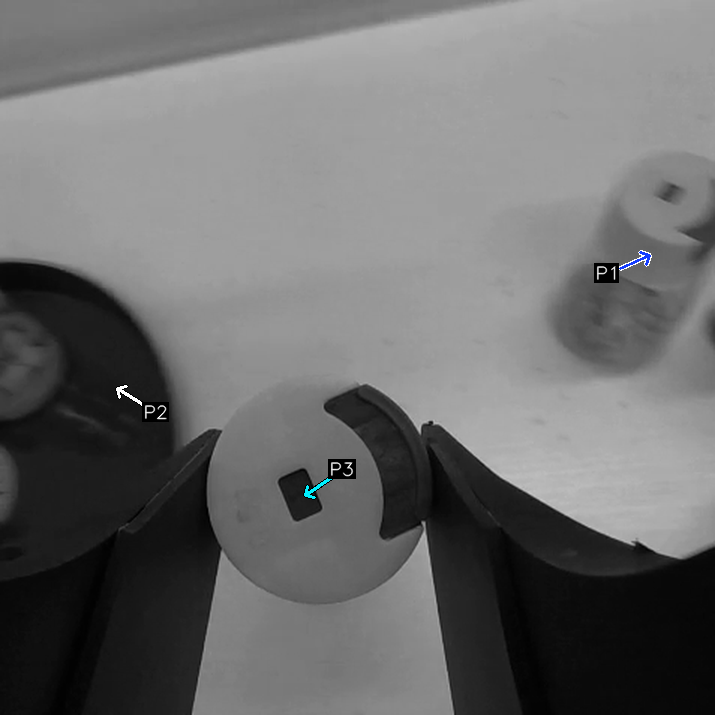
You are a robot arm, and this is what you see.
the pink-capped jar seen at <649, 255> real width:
49 millimetres.
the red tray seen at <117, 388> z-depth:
357 millimetres.
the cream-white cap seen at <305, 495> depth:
119 millimetres.
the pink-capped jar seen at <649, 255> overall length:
114 millimetres.
